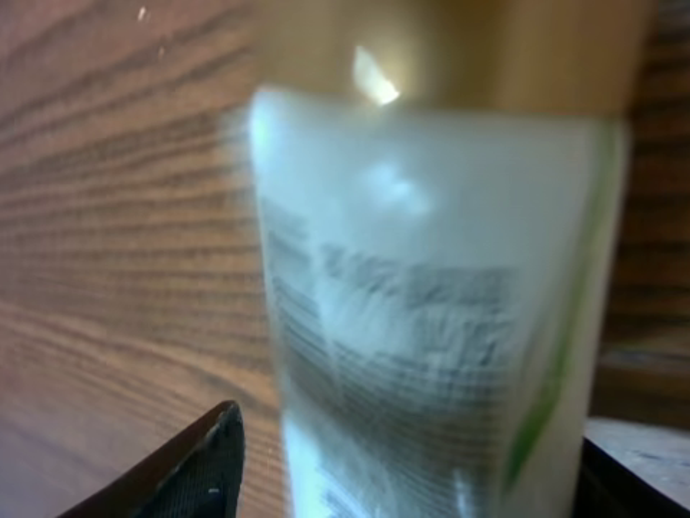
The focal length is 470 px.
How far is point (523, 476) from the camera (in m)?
0.073
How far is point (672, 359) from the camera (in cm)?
8.7
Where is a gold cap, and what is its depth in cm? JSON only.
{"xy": [536, 56], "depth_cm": 7.4}
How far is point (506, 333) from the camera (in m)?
0.074
